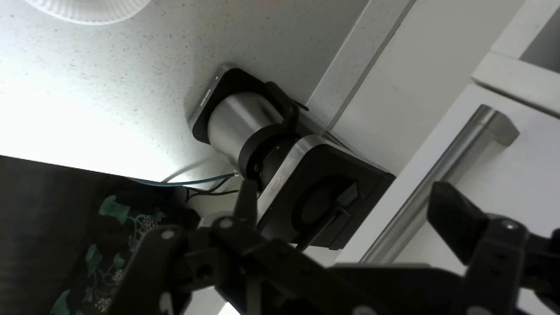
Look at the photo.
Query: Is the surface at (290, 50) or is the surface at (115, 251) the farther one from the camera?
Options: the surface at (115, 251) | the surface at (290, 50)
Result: the surface at (115, 251)
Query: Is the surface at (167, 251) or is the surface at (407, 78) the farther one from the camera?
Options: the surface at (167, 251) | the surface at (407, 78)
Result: the surface at (407, 78)
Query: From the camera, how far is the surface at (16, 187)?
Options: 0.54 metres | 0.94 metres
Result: 0.94 metres
